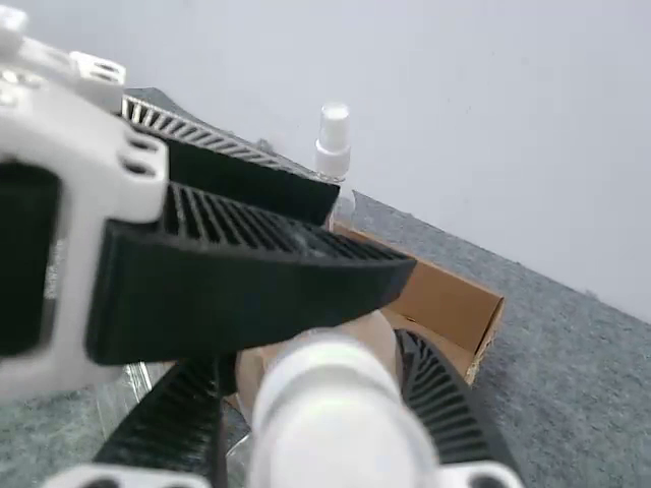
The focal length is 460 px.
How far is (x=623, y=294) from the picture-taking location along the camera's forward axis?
0.427m

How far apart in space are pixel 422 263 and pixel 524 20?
235 mm

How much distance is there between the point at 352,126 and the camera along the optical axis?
53.2cm

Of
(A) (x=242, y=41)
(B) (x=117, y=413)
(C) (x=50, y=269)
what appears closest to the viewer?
(C) (x=50, y=269)

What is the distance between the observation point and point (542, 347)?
0.367 metres

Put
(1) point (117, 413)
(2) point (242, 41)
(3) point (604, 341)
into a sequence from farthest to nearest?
(2) point (242, 41)
(3) point (604, 341)
(1) point (117, 413)

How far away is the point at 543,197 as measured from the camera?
43.8cm

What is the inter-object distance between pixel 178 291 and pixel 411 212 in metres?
0.475

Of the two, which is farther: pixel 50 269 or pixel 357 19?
pixel 357 19

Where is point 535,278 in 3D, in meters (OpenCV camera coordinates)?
(0.199, 0.033, 0.457)

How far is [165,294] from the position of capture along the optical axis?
0.226ft

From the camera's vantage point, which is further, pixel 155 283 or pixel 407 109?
pixel 407 109

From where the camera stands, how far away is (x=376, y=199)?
549mm

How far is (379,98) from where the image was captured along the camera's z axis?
50.1cm

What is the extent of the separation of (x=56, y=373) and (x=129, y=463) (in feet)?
0.073

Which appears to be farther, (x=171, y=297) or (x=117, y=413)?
(x=117, y=413)

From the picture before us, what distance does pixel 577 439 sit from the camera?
293mm

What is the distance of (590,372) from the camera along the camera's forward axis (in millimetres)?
351

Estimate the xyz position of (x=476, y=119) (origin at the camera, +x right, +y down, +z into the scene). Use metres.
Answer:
(0.138, -0.123, 0.449)

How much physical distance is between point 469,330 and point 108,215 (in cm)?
30.6

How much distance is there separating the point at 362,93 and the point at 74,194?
0.482 meters

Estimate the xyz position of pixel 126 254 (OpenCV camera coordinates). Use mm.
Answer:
(-29, 1, 64)

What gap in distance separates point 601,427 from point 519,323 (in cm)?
10.1
